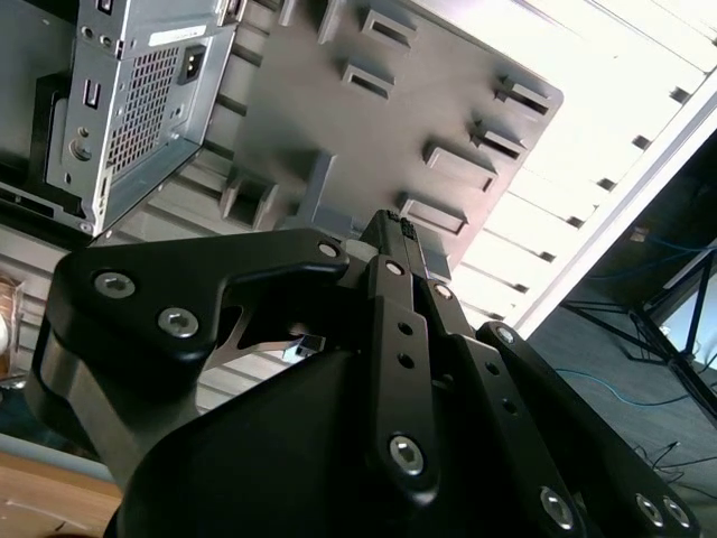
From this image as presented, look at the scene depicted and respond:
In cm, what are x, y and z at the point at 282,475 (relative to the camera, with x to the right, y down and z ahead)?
(-1.0, 2.9, 6.1)

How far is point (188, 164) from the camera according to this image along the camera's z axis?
0.34 meters

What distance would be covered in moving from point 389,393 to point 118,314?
0.150ft

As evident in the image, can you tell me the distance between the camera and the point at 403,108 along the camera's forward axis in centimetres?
33.8

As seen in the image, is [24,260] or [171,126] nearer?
[171,126]

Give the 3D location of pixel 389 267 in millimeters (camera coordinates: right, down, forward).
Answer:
(9, 0, 126)

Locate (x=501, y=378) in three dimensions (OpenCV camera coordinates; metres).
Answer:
(0.030, 0.023, 0.093)

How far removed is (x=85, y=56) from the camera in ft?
0.56

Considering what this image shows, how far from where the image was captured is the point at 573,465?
0.296ft

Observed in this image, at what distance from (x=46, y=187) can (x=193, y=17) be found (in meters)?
0.11

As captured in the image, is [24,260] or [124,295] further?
[24,260]

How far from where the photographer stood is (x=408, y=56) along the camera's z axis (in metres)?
0.32

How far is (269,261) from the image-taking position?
0.10 m

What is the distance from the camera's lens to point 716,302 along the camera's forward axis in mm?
1201

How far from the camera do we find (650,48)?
0.32m

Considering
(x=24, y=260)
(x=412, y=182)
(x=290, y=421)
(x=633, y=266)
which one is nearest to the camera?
(x=290, y=421)

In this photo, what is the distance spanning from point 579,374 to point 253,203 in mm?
1597

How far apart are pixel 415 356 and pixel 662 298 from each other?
144.2 cm

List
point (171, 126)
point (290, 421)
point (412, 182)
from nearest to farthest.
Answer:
1. point (290, 421)
2. point (171, 126)
3. point (412, 182)

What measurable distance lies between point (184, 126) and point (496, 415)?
330mm

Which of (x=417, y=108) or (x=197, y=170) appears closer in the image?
(x=417, y=108)

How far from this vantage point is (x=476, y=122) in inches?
13.42

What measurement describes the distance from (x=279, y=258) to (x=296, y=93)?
0.881ft
